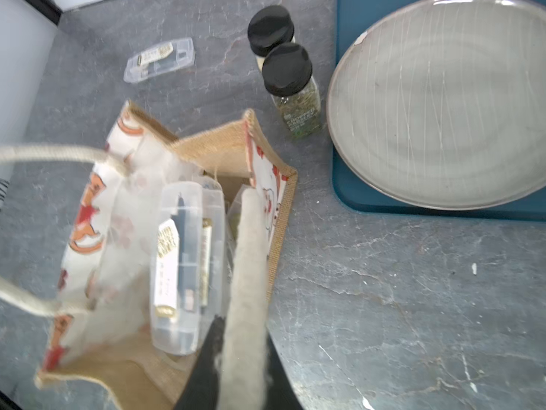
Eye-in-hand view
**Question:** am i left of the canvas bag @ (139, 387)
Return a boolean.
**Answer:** false

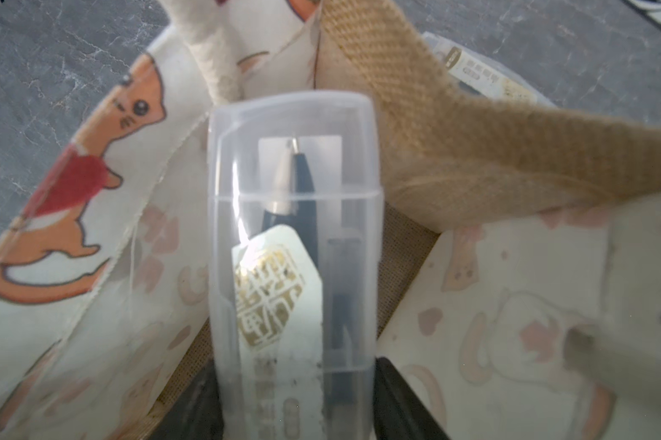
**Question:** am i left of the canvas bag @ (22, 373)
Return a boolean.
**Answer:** false

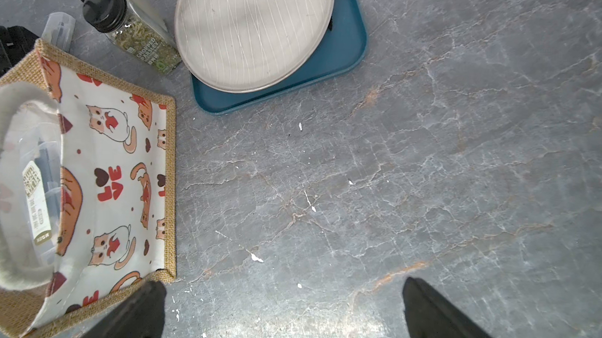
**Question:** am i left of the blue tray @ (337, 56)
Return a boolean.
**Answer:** true

